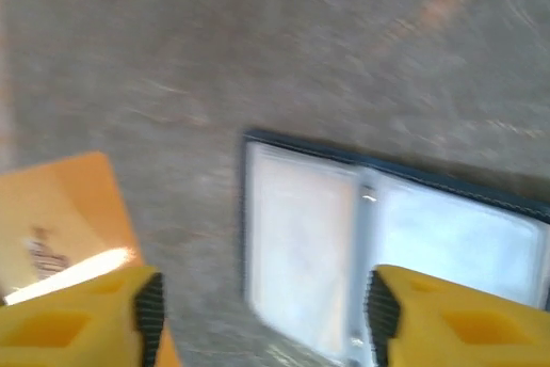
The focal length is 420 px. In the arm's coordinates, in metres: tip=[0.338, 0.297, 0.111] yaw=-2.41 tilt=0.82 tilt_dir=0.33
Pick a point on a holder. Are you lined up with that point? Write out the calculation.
Holder: at (452, 237)
Spot straight below the gripper: (427, 194)
Gap right in the image ≈ 0.010 m
Gap up in the image ≈ -0.013 m
Image right, in the arm's axes = (cos(yaw), sin(yaw)) = (cos(-2.41), sin(-2.41)) = (-0.744, -0.668)
Image up, in the arm's axes = (-sin(yaw), cos(yaw)) = (0.668, -0.744)
Move = gap right × image right + gap up × image up = 0.010 × (-0.744, -0.668) + (-0.013) × (0.668, -0.744) = (-0.016, 0.003) m
New position = tip + move = (0.338, 0.297) + (-0.016, 0.003) = (0.322, 0.300) m
Length of the move = √((-0.016)² + 0.003²) = 0.016 m
Lined up (within 0.02 m)? 0.016 < 0.02, so yes
